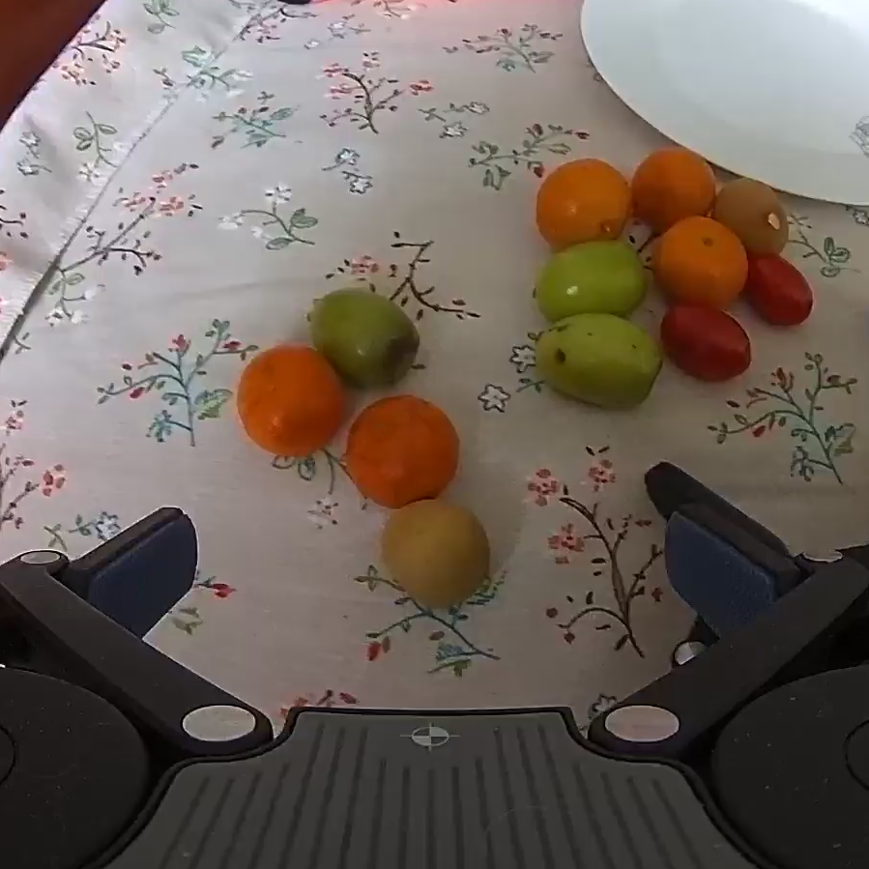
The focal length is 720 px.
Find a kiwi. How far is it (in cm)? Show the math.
Location: (436, 552)
Endpoints: (396, 510), (476, 591)
Span in pixels = √((476 - 396)² + (591 - 510)²) = 114 px
True span ≈ 3.0 cm
Depth = focal length · true span / span in pixels = 720 · 3.0 / 114 = 18.9 cm
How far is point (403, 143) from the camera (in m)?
0.288
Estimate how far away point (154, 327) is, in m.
0.247
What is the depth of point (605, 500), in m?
0.203
